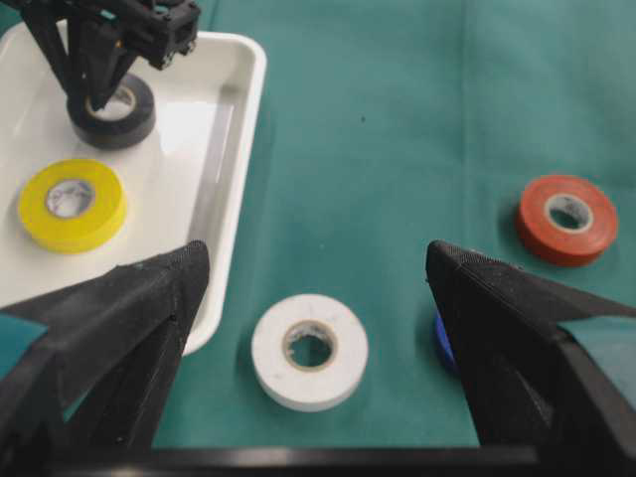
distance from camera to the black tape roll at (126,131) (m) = 0.49
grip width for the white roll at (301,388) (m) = 0.07
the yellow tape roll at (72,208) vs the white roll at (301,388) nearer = white roll
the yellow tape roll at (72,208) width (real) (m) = 0.07
